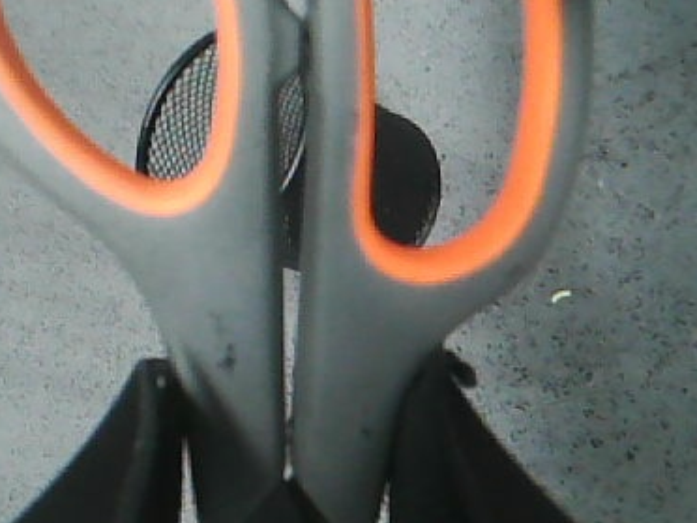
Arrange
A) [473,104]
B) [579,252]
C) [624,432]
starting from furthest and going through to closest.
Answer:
[473,104] → [579,252] → [624,432]

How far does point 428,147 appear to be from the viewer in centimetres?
40.1

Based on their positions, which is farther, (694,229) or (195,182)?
(694,229)

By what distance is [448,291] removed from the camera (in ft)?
0.342

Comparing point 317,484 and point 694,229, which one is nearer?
point 317,484

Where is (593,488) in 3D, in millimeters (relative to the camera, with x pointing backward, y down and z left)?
(-334, 77, -84)

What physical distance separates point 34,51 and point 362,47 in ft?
1.835

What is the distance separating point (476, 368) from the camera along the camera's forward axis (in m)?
0.369

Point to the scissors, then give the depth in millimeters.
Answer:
(257, 321), 107 millimeters

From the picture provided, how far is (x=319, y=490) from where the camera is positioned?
113 millimetres

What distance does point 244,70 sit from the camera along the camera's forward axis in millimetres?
97

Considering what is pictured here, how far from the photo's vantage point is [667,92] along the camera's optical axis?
0.349 m

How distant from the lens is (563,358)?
350mm

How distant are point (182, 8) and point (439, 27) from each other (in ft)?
0.594

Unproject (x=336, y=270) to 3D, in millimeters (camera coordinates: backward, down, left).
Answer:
(-103, 1, 1)

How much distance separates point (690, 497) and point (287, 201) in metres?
0.229

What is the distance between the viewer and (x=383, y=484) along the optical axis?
4.51 inches

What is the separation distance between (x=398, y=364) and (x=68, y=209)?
0.041 meters
